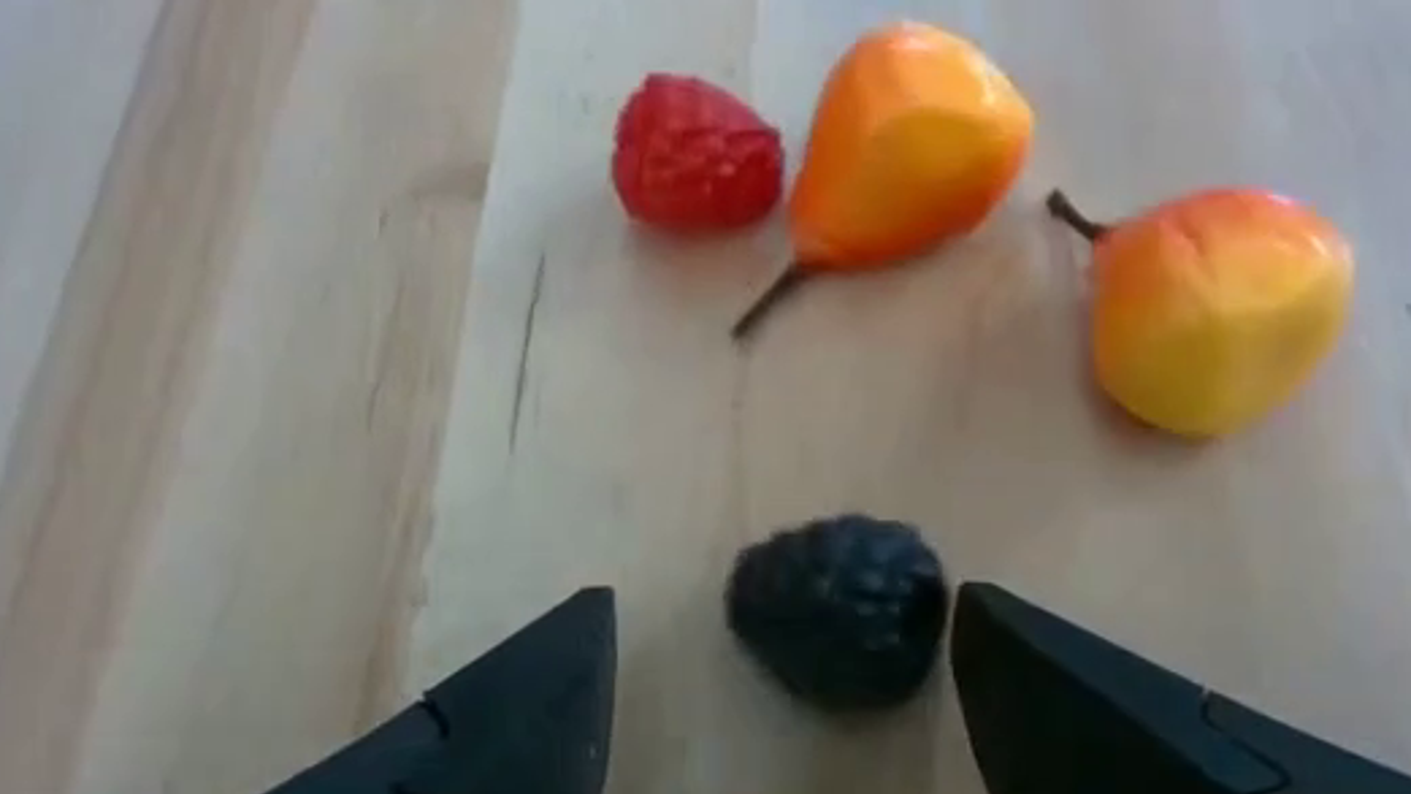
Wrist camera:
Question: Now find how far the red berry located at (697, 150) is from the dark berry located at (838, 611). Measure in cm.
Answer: The distance is about 7.1 cm.

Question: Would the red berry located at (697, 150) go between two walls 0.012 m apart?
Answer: no

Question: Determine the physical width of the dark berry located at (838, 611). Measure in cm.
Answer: 2.7 cm wide.

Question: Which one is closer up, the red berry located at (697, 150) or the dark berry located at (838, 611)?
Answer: It looks like the dark berry is nearer.

